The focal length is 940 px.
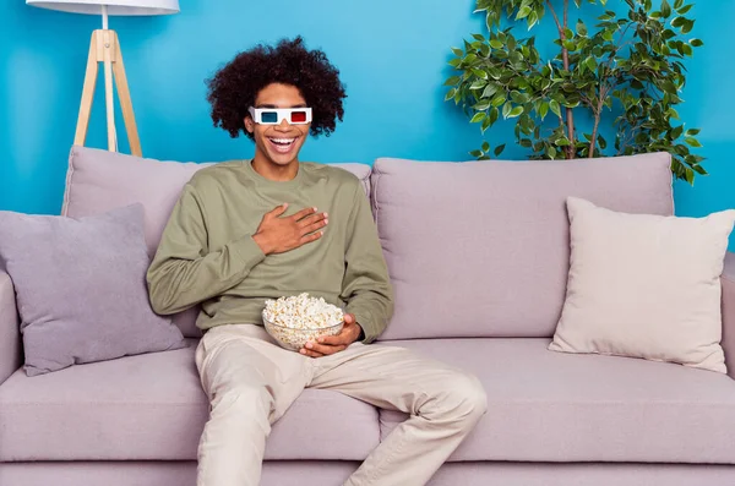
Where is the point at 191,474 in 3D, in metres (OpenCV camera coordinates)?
(-0.38, 0.50, 2.02)

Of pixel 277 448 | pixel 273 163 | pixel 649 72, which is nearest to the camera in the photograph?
pixel 277 448

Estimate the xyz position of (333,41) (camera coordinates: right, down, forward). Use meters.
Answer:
(-0.12, -0.71, 3.29)

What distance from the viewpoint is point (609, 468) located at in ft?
6.72

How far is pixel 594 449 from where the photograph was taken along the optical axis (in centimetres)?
200

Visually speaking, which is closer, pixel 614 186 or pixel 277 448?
pixel 277 448

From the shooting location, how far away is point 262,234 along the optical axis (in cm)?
224

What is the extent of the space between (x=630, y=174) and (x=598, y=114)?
669 mm

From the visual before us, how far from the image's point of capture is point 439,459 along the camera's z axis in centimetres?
193

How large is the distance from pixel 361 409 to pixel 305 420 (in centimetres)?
12

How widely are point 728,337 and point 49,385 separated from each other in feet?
5.10

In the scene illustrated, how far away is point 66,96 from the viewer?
3348mm

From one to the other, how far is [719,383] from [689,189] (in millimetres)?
1459

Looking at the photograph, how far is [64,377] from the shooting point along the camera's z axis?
2059mm

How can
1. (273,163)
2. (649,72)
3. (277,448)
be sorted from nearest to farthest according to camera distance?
1. (277,448)
2. (273,163)
3. (649,72)

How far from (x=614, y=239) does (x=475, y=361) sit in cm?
46

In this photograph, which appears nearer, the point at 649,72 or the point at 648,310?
the point at 648,310

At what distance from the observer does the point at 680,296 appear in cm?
221

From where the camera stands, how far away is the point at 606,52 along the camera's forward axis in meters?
3.19

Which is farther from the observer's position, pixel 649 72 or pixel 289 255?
pixel 649 72

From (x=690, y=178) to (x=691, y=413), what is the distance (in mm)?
1250

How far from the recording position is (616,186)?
8.14ft

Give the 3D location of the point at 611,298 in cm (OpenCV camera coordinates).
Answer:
(59, 13, 224)
